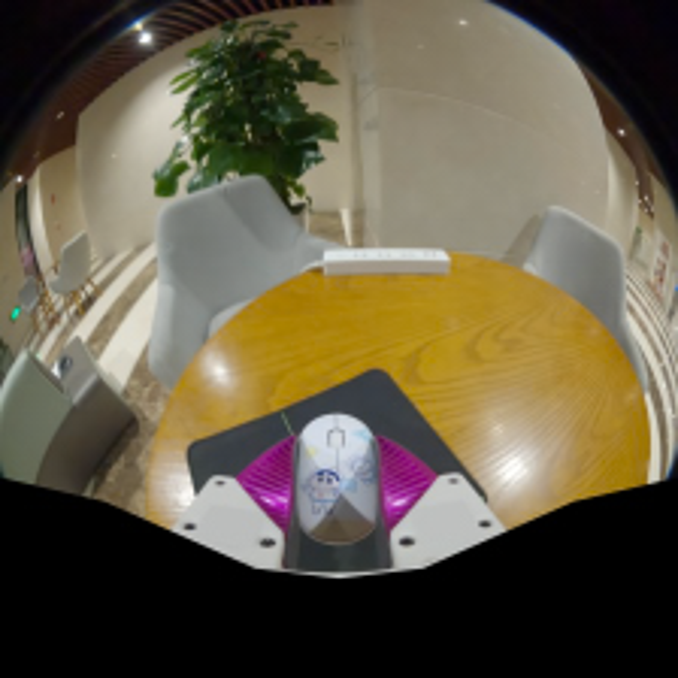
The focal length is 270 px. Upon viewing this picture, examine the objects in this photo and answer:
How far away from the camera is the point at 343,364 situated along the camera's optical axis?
1.045 feet

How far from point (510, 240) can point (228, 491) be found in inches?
48.36

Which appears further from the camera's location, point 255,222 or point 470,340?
point 255,222

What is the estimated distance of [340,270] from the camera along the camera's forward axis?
469 millimetres

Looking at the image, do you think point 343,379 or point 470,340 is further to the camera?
point 470,340

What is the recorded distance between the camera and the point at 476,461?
0.703 ft

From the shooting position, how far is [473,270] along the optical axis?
1.559 ft

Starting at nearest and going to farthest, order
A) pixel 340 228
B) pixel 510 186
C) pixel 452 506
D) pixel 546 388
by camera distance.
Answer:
pixel 452 506 < pixel 546 388 < pixel 510 186 < pixel 340 228

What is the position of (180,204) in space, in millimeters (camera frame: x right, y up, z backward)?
(-579, 487, -740)

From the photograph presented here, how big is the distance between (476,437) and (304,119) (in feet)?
4.50

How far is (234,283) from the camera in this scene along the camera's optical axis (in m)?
0.93

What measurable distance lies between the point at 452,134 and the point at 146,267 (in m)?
3.37

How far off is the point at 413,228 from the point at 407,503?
3.133ft

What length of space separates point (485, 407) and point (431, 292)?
0.741 feet

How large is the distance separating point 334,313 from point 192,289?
68.9cm

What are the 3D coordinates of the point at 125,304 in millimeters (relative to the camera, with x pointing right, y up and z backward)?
(-2138, 339, -1974)

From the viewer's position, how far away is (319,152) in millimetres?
986

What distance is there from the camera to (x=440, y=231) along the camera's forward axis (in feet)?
2.93

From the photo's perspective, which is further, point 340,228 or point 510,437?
point 340,228

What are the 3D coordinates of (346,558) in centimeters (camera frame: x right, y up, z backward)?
(0.6, -18.1, -15.9)

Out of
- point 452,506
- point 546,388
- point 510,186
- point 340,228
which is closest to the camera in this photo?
point 452,506

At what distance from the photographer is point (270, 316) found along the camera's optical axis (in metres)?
0.39

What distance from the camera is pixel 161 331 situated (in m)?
0.59
